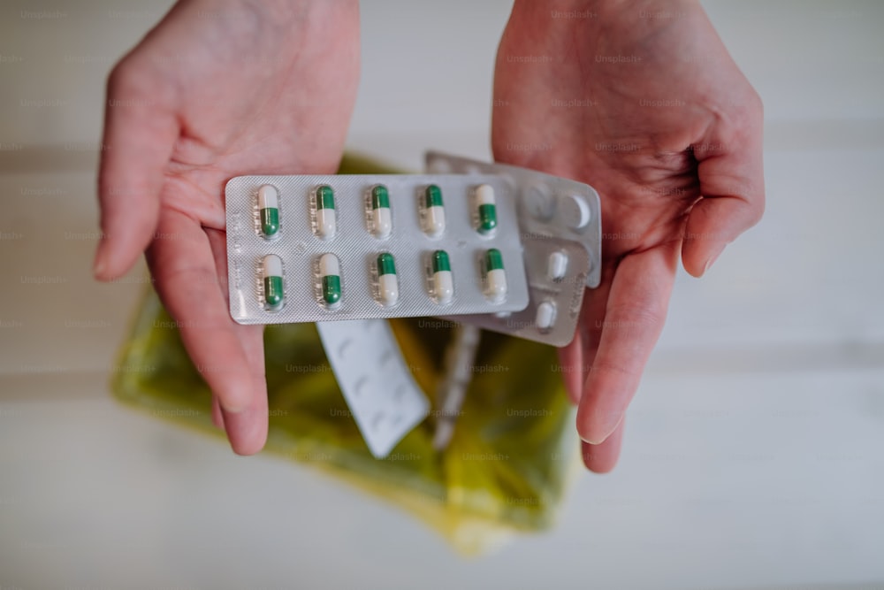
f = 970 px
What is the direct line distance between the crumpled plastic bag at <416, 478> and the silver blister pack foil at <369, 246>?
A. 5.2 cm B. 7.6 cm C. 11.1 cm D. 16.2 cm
C
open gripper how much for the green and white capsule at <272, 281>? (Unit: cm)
0.7 cm
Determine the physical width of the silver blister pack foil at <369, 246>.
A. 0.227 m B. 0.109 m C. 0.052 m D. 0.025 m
C
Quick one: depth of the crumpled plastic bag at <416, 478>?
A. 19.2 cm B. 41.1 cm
B
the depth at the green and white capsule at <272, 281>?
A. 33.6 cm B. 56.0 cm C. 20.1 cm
A
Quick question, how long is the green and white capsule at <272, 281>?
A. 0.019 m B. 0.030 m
A
